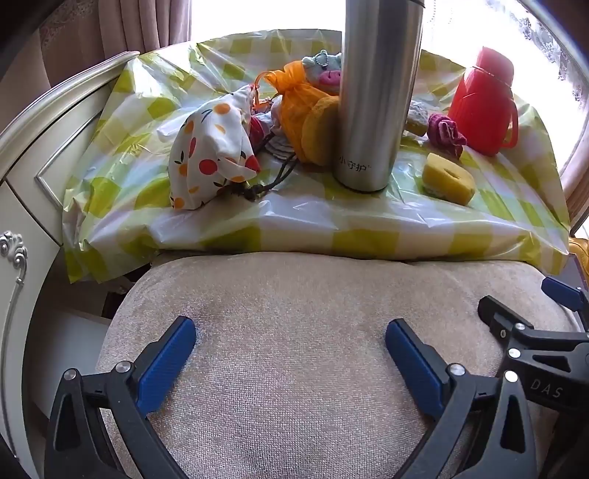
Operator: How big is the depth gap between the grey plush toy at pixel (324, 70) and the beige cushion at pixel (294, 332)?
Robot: Around 7.3cm
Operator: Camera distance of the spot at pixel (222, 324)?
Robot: Around 11.6cm
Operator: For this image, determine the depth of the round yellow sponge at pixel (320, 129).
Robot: Around 18.8cm
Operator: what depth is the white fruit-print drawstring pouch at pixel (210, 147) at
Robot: Around 14.0cm
